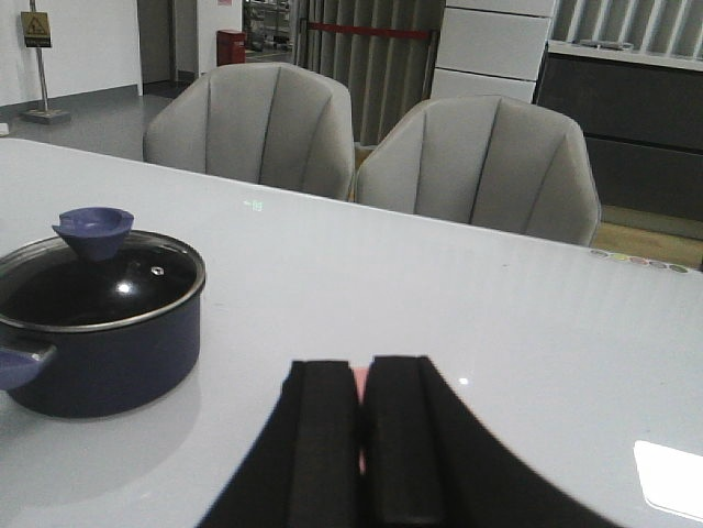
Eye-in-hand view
Prompt: What's the camera's distance to the spot at pixel (377, 228), in inches? Tell me briefly.
Response: 33.0in from the camera.

Prompt: What's the depth to the spot at pixel (339, 408), in inches? Tell me briefly.
Response: Depth: 3.8in.

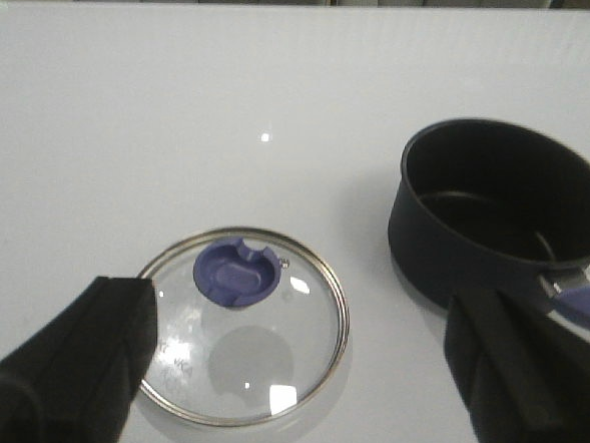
Prompt: What's the camera's distance to the spot at pixel (109, 181), in inches? Tell me briefly.
Response: 19.0in from the camera.

Prompt: What's the depth to the spot at pixel (522, 106), in inches? Tell me briefly.
Response: Depth: 25.3in.

